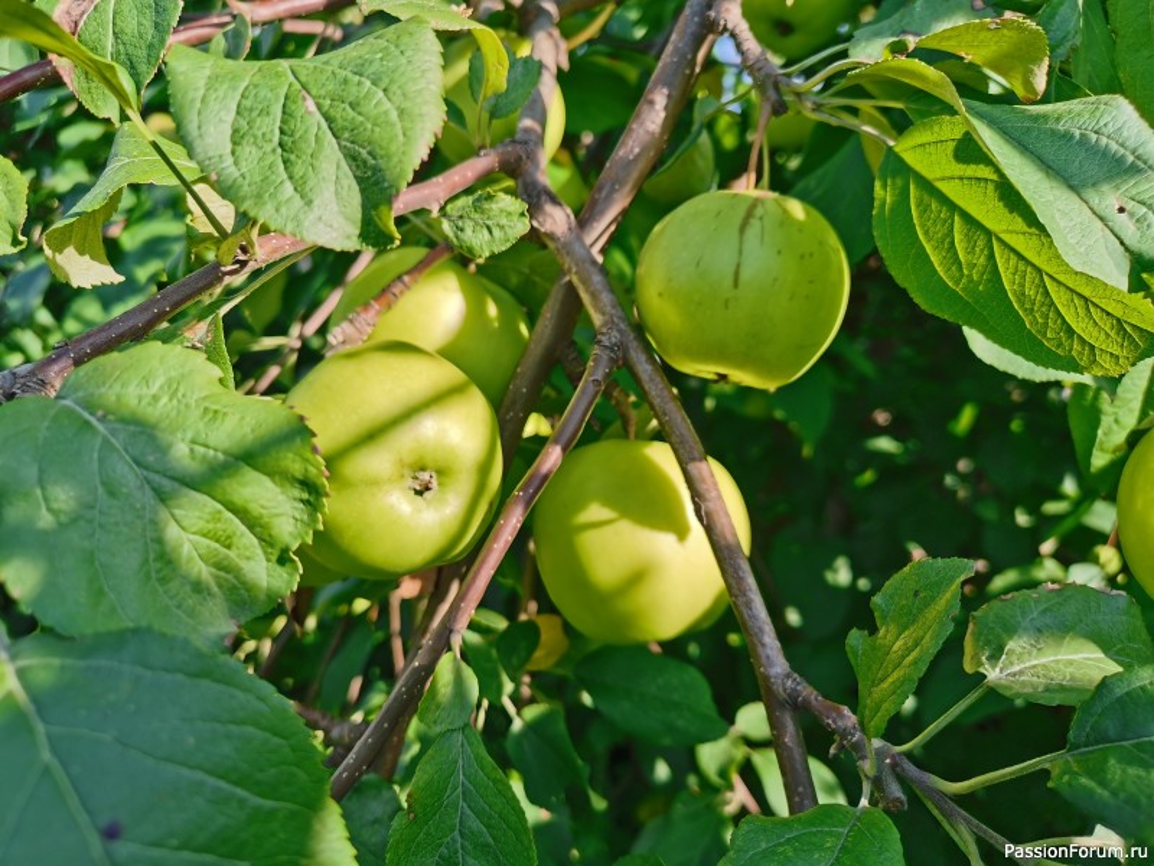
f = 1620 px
Input: closest to cam between the green leaf at (313, 130) and the tree branch at (479, 567)?
Output: the green leaf
Input: Distance from camera: which is greater, pixel (78, 531) or the green apple at (398, 458)?
Output: The green apple at (398, 458) is the more distant one.
Input: quick check: pixel (408, 295) or pixel (88, 533) closer to cam?
Output: Pixel (88, 533) is in front.
Input: how far is it the green apple at (398, 458) to the green leaf at (313, 130)
Output: Straight line: 0.142 metres.
Input: distance from camera to pixel (80, 401)?
Output: 0.419 metres from the camera.
Input: Pixel (78, 531) is how far from the tree branch at (479, 567)?
Output: About 0.127 metres.
